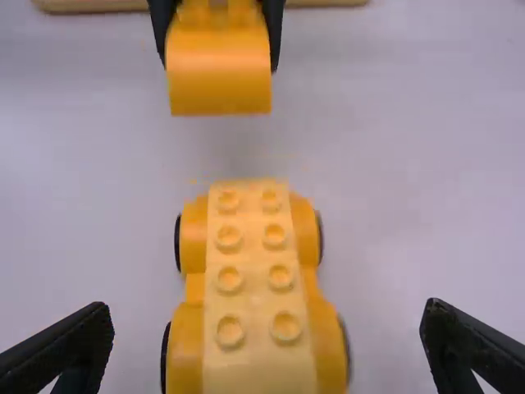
From fingertips to the held block, what's the distance (cm)? No need to be exact. Just the number.
Answer:
8
